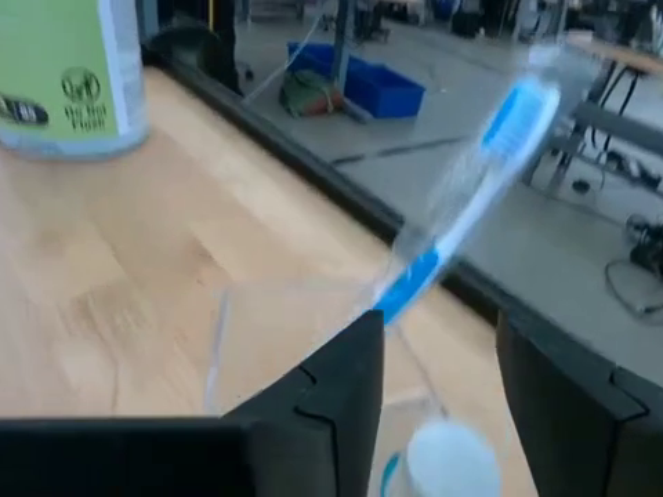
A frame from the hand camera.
How should the TCP move, along its own three axes, to reach the toothbrush seen at column 522, row 123? Reply in plain English.

Travel 2.9 cm to the right, 4.4 cm up and 4.8 cm forward.

